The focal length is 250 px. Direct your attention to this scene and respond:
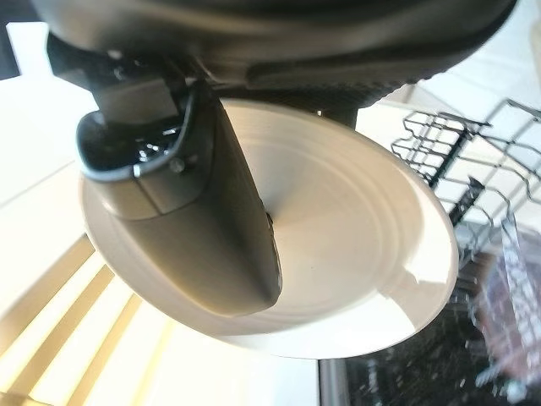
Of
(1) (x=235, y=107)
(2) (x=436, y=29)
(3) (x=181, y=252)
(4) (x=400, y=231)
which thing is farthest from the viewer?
(4) (x=400, y=231)

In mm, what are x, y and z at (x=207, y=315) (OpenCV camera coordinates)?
(-48, 80, 193)

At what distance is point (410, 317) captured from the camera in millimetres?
153

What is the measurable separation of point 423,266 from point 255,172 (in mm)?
102

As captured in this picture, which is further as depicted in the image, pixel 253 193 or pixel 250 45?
pixel 253 193

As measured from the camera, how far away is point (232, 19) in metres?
0.040

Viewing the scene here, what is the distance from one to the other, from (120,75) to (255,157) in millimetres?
75

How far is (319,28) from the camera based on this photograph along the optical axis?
0.042m

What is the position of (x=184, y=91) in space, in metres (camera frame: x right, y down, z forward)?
(-0.017, -0.024, 0.052)

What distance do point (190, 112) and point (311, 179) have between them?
8.3cm

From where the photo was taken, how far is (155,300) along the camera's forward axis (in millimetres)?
183

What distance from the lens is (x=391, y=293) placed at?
158mm

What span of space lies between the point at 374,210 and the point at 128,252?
155 mm

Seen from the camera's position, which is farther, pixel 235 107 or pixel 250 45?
pixel 235 107

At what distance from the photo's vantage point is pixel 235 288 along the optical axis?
0.253 ft

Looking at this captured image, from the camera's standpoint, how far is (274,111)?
0.086 m

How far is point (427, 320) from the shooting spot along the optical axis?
146mm
